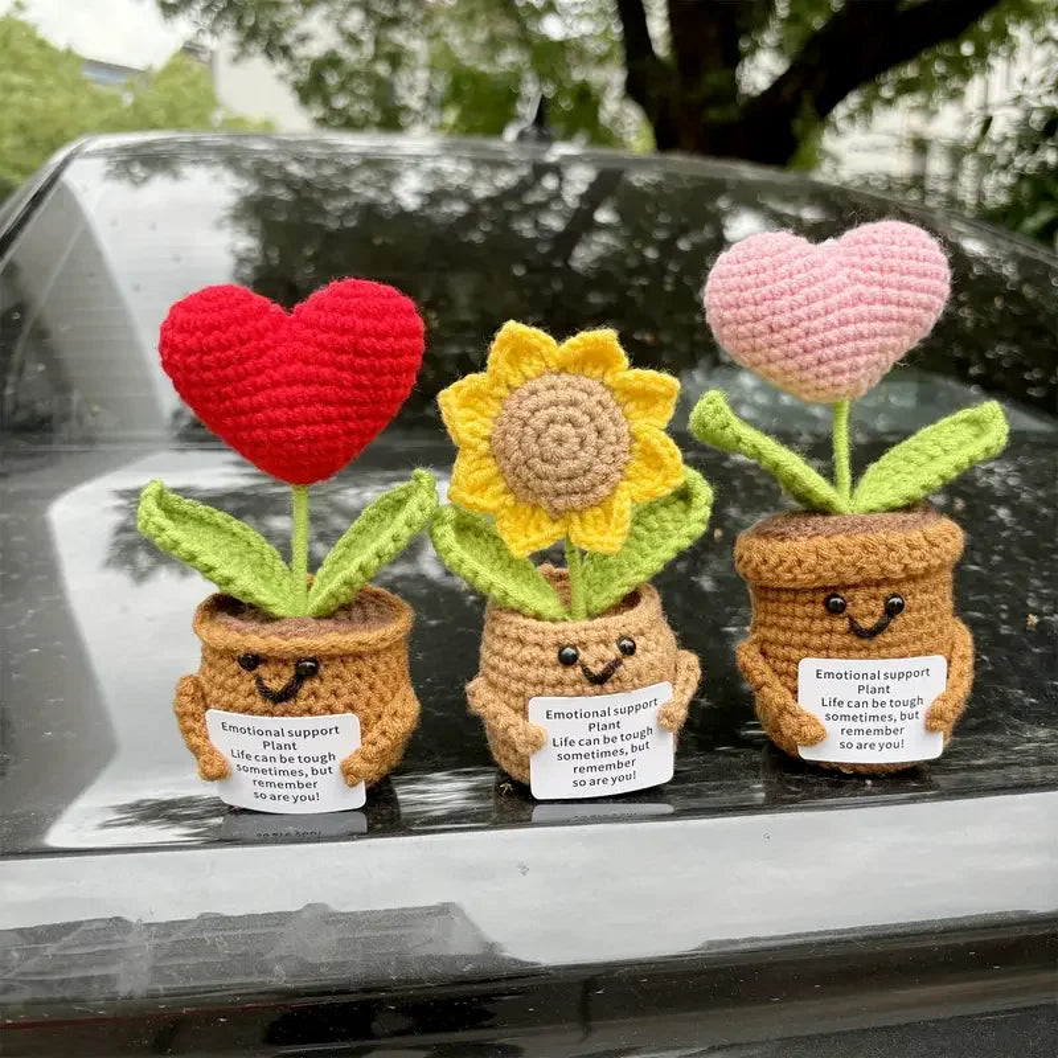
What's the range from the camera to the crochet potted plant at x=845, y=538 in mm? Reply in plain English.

The image puts the crochet potted plant at x=845, y=538 at a depth of 380 mm.

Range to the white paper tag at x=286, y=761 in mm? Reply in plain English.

The white paper tag at x=286, y=761 is at a depth of 373 mm.

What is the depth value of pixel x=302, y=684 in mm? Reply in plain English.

From where the picture was taken, pixel x=302, y=684 is about 369 mm away.

